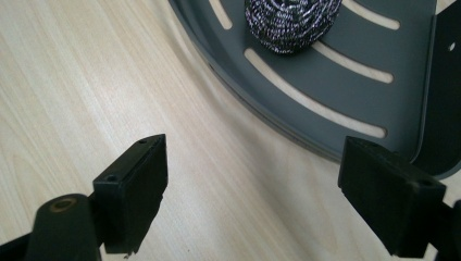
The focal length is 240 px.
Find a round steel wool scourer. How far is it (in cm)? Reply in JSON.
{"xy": [288, 23], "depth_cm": 14.5}
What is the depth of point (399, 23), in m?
0.17
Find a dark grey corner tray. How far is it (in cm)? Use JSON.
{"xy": [412, 106], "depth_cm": 16.7}
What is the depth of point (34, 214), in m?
0.18
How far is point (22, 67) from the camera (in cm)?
19.2
